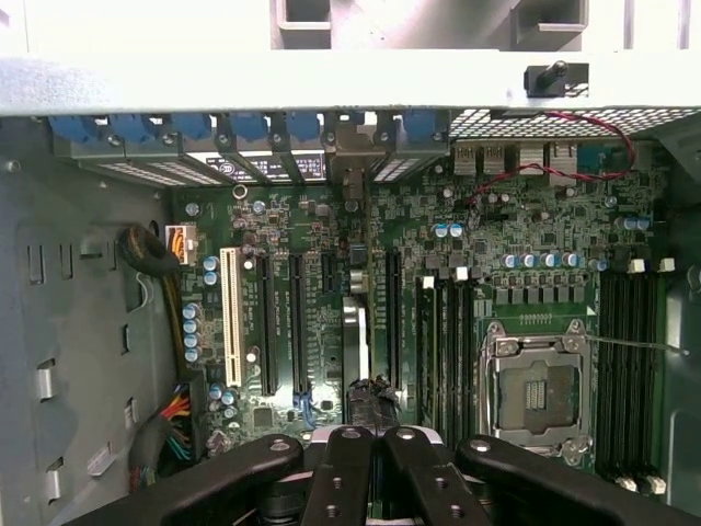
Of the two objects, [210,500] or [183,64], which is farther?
[183,64]

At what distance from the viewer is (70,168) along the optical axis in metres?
0.173

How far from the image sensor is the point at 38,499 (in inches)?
5.96

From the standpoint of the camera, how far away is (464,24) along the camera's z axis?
278 mm

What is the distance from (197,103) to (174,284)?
169 millimetres

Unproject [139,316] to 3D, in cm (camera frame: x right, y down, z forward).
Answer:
(-11.4, 2.6, 23.3)

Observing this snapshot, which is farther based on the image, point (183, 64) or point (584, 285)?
point (584, 285)

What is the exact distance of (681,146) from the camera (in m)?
0.224

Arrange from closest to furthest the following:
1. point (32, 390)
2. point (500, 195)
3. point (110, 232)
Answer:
point (32, 390)
point (110, 232)
point (500, 195)

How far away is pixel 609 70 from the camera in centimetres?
12.6

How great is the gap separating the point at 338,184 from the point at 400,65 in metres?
0.151

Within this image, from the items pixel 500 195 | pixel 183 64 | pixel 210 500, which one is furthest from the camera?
pixel 500 195

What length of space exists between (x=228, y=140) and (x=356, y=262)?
0.289 feet

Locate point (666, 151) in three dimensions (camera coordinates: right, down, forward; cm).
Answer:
(20.9, -7.7, 28.1)

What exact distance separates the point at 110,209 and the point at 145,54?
0.350 feet

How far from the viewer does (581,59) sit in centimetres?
12.6

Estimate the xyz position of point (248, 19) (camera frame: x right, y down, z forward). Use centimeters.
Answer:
(-6.5, -16.0, 27.5)

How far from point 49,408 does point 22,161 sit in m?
0.089

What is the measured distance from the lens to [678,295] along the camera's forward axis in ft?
0.926

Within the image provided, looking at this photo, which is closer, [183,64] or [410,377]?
[183,64]

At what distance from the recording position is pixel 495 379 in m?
0.285

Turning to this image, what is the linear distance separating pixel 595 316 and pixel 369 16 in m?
0.247

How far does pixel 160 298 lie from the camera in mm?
262
